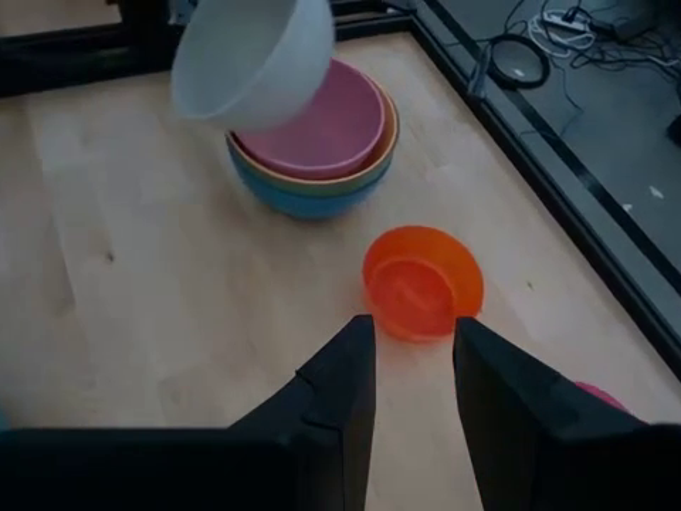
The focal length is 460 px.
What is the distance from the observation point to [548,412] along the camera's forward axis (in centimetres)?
6.1

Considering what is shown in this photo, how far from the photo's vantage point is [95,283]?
1.436 ft

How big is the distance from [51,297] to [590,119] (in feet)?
6.45

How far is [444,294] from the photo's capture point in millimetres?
473

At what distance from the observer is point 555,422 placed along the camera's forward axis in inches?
2.31

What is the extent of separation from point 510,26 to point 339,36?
1.77m

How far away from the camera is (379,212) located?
0.52 metres

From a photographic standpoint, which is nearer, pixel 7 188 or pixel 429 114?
pixel 7 188

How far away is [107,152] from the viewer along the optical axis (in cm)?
51.2

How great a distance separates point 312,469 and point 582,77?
2310mm

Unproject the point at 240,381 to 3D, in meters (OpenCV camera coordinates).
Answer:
(-0.087, 0.110, 0.410)

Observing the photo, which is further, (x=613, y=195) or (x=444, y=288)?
(x=613, y=195)

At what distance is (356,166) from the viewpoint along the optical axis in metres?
0.43

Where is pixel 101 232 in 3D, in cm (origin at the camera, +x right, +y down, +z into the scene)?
(-23.4, -2.3, 46.4)

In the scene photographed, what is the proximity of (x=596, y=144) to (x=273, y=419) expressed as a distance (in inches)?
79.00

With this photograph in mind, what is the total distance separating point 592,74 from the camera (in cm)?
196.5

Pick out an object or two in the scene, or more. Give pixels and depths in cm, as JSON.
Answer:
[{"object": "pink bowl", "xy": [319, 121], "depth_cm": 46.6}]
